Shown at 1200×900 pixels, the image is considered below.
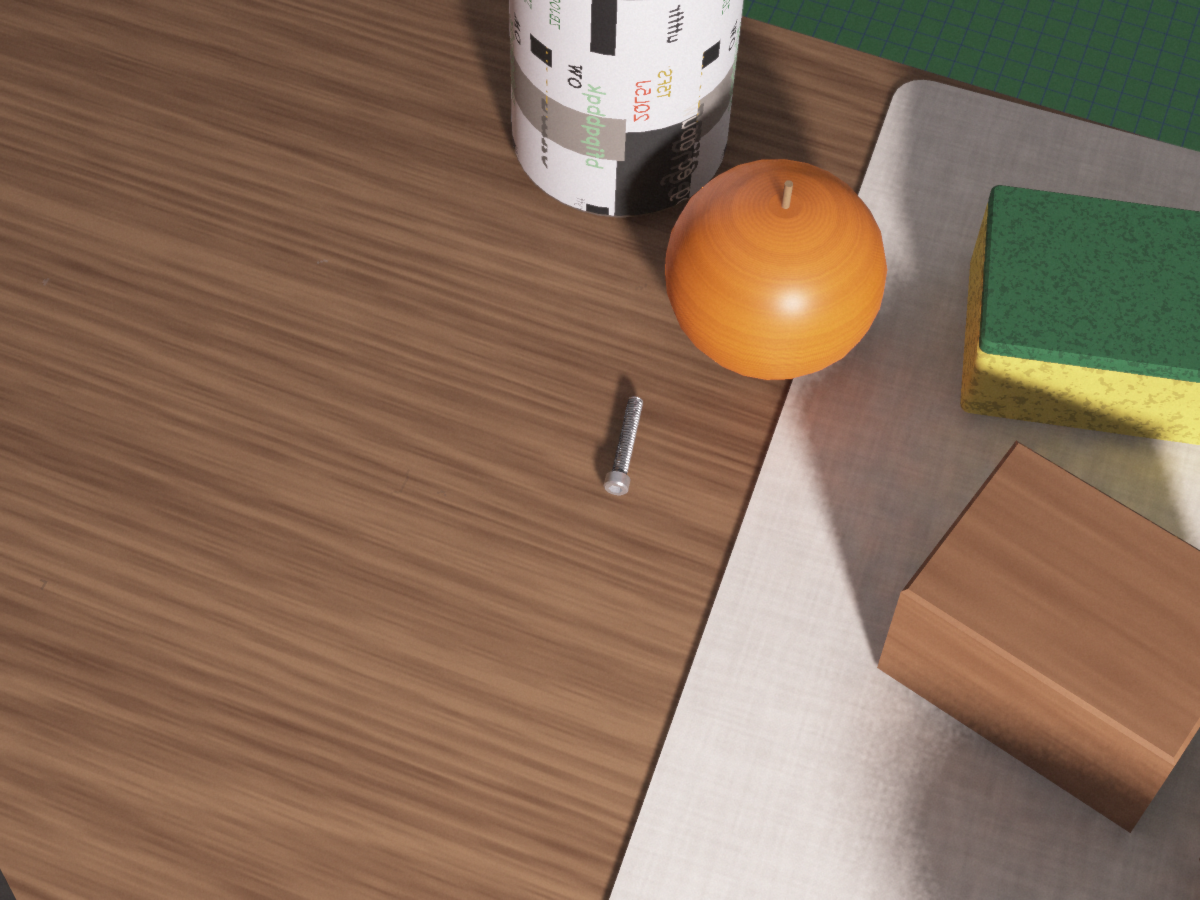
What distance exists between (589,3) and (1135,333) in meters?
0.19

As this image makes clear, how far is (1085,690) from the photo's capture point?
0.54 m

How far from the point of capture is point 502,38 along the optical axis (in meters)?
0.73

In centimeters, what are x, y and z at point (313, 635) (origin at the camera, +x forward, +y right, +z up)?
(59.9, -8.4, -5.5)

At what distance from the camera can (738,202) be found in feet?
1.99

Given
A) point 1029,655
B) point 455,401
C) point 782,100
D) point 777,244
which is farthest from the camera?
point 782,100

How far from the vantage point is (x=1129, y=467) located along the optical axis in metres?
0.63

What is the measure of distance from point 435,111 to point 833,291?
0.587 feet

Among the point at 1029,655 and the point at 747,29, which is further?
the point at 747,29

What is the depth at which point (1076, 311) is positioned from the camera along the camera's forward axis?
61.6 centimetres

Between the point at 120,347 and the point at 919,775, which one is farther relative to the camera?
the point at 120,347

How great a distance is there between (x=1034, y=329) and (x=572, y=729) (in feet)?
0.60

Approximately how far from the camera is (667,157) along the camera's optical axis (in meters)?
0.66

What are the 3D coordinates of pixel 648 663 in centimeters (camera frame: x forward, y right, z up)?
(59.6, 1.4, -6.3)

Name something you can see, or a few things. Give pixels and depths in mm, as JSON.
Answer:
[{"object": "block", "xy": [1059, 634], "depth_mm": 546}]

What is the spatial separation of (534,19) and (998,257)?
0.16 meters

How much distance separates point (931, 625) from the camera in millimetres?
556

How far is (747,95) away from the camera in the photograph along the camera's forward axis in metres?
0.71
